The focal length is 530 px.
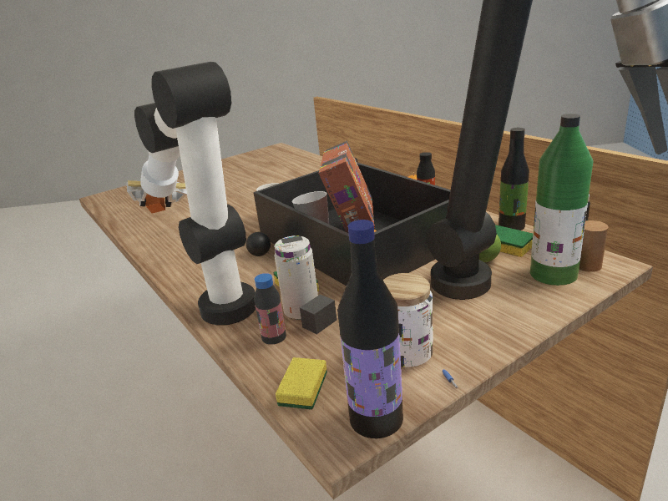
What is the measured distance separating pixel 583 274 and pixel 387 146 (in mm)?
976

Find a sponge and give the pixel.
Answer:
(301, 383)

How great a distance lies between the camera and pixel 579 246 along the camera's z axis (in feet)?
3.197

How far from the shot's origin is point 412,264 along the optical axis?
109.4 cm

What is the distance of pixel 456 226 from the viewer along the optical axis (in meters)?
0.937

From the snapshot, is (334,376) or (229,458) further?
(229,458)

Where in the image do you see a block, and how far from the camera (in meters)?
(318, 314), 0.925 meters

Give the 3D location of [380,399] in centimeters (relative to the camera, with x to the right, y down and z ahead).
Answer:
(6.0, 19.3, 68.1)

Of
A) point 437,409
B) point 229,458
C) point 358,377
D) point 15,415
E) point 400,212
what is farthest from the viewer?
point 15,415

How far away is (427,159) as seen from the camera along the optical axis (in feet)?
4.301

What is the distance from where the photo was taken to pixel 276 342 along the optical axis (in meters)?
0.922

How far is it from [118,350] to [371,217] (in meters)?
1.780

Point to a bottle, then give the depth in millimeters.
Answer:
[514,184], 1164 millimeters

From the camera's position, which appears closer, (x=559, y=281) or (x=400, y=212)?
(x=559, y=281)

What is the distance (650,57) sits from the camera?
1.928 feet

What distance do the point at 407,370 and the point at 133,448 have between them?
144.0 cm

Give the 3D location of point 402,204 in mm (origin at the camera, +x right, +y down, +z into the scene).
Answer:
(170, -114, 1295)

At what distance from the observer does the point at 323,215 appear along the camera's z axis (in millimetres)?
1267

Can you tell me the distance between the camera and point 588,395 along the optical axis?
150.1 centimetres

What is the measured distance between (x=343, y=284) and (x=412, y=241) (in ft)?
0.545
